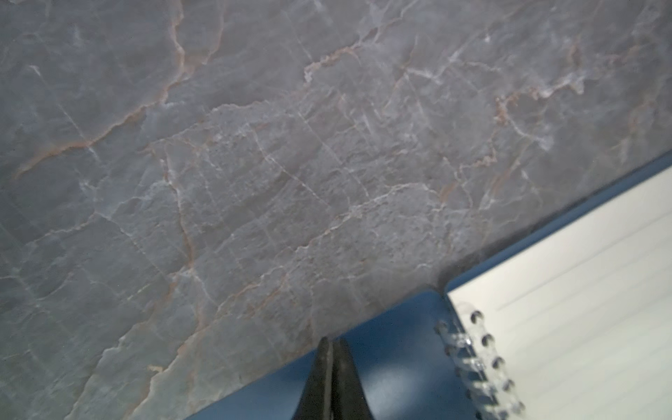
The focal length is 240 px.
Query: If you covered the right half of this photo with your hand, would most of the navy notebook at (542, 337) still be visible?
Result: no
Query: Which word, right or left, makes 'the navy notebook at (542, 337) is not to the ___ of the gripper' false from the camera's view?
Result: right
